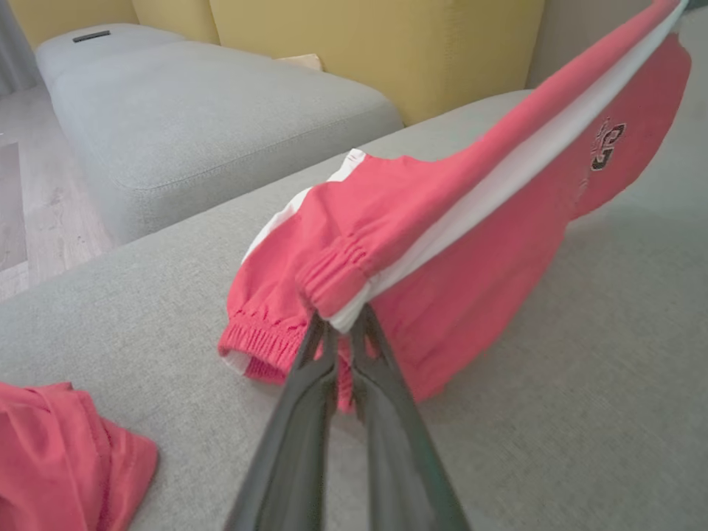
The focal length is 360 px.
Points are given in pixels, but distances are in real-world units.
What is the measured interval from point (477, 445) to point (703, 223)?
0.986 ft

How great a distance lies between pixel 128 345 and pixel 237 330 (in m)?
0.110

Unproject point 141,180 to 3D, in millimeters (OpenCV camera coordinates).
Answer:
(-315, -127, 526)

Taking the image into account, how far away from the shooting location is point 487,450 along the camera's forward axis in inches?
7.04

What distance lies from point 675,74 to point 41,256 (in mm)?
1306

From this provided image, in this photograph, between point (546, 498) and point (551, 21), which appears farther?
point (551, 21)

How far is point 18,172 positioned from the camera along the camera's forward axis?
1409 millimetres

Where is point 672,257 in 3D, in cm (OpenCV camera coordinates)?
(24.6, -0.7, 27.8)

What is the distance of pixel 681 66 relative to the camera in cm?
23.5

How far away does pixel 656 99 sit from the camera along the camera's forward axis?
241 millimetres

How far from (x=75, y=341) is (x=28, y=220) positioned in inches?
49.04

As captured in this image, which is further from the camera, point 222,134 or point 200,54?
point 200,54

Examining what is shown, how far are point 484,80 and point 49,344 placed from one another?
0.826 metres

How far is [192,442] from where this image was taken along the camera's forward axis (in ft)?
0.602

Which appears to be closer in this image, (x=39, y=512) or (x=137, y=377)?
(x=39, y=512)

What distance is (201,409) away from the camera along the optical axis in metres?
0.197

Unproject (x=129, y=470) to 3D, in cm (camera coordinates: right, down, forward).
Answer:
(-10.6, 9.7, 16.0)

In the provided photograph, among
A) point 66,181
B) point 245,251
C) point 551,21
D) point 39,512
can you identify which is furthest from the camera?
point 66,181

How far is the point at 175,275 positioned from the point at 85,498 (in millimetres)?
176

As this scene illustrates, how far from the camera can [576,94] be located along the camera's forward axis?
13.3 cm

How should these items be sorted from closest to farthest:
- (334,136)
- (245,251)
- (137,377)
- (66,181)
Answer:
(137,377)
(245,251)
(334,136)
(66,181)

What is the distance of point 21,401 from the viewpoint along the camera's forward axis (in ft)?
0.542

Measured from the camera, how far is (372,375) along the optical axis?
0.253ft
